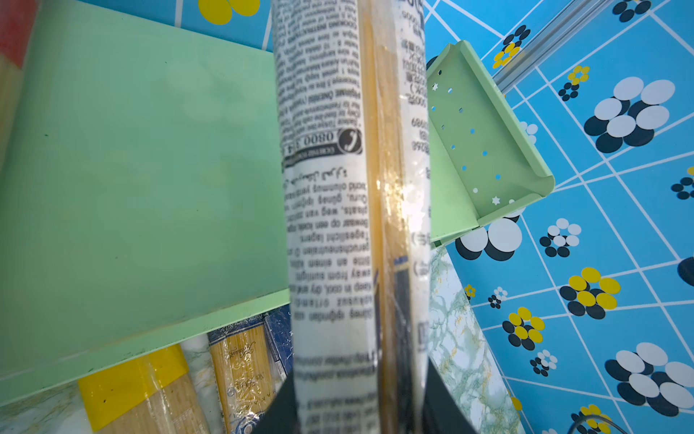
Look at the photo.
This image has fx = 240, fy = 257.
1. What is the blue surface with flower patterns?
It looks like a tiled wall.
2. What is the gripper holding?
a clear packet of spaghetti
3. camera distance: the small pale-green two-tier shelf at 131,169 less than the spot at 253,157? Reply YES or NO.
YES.
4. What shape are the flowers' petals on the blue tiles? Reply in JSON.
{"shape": "oval"}
